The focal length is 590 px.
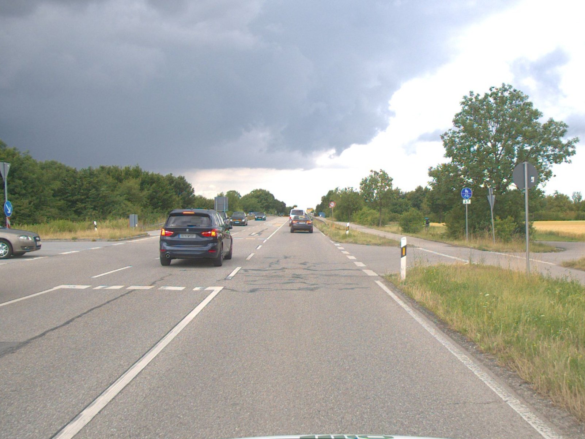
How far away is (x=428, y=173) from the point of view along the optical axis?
36169 millimetres

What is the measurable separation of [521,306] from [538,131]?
28882 mm

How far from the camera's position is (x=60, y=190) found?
5896 cm

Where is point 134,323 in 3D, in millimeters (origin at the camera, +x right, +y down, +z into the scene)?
(-2244, 1408, 8478)

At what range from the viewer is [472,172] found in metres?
32.1

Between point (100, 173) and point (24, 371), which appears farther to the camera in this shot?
point (100, 173)

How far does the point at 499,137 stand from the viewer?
120 ft

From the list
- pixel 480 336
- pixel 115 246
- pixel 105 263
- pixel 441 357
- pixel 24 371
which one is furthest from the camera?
pixel 115 246

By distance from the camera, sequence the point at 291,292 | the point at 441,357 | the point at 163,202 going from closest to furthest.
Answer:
the point at 441,357, the point at 291,292, the point at 163,202

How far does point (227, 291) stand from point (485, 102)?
2617 centimetres

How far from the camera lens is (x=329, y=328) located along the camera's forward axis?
812cm

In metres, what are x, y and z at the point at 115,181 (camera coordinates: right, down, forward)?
(-21.13, -4.35, 71.32)

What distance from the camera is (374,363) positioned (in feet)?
20.4

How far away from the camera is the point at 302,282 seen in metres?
13.4

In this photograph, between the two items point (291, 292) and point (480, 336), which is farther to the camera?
point (291, 292)

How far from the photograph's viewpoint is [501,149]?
32729 millimetres

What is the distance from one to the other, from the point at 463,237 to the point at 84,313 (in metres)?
29.4

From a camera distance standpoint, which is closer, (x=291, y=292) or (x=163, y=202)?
(x=291, y=292)

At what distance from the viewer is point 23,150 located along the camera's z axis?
53.6 metres

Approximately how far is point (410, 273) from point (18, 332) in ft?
29.5

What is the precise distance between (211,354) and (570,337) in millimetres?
3988

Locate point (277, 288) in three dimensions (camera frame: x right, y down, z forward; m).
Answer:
(-0.32, 1.40, 12.50)

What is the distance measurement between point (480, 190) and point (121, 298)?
2796cm
